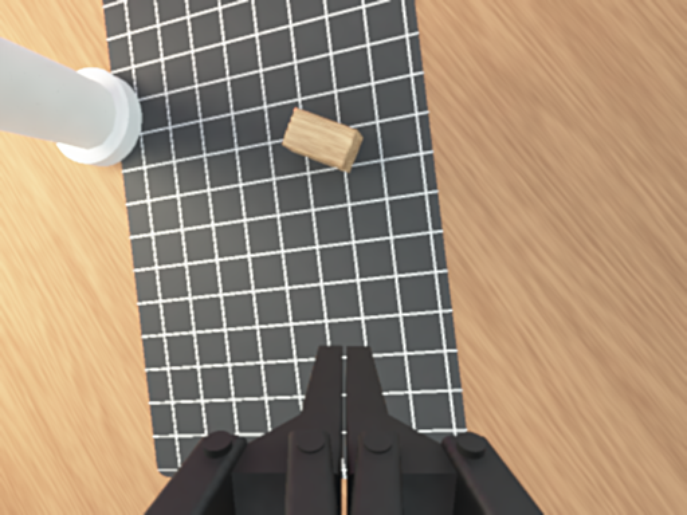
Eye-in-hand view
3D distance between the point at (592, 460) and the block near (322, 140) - 0.327 meters
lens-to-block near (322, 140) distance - 0.334 meters
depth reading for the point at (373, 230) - 0.354 meters
